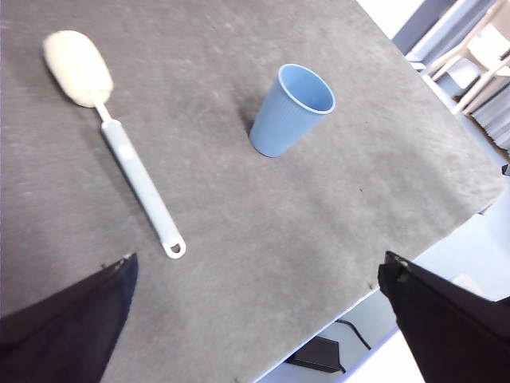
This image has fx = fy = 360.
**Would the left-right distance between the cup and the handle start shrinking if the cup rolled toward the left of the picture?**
yes

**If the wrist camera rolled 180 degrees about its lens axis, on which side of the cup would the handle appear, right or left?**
right

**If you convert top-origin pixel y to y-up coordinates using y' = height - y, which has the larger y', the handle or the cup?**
the cup

